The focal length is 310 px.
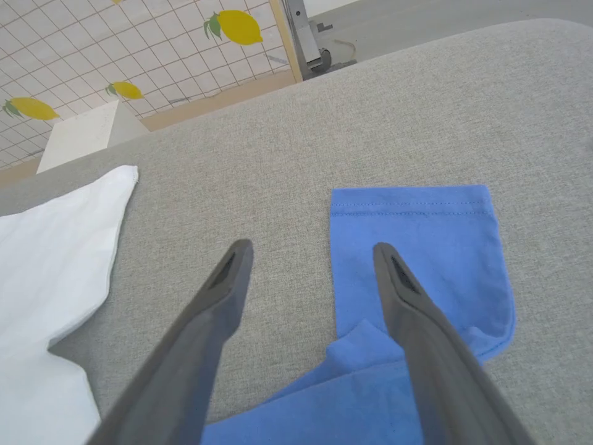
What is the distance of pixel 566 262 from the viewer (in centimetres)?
16.8

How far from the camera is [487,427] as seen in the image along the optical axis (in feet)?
0.172

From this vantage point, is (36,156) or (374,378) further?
(36,156)

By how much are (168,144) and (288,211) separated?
17.5 cm

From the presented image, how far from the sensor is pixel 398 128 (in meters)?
0.242

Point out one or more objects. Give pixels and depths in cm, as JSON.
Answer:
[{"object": "white box", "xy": [86, 130], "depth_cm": 78.7}, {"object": "lemon-patterned tiled wall", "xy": [30, 62], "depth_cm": 69.2}, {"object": "metal stand", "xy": [307, 37], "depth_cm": 82.3}]

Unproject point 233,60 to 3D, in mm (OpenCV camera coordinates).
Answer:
(-158, -407, 759)

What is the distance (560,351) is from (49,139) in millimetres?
1101

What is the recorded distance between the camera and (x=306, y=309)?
189 mm

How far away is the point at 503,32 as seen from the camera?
278 millimetres

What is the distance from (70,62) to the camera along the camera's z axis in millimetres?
709

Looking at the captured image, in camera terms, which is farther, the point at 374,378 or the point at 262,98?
the point at 262,98

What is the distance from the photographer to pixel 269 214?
9.08 inches

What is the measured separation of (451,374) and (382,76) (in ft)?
0.927

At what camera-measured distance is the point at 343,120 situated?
264 mm

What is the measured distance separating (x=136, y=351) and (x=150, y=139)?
0.762 ft

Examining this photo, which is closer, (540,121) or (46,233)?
(540,121)

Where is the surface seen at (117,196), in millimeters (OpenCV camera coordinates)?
(-166, -24, 283)
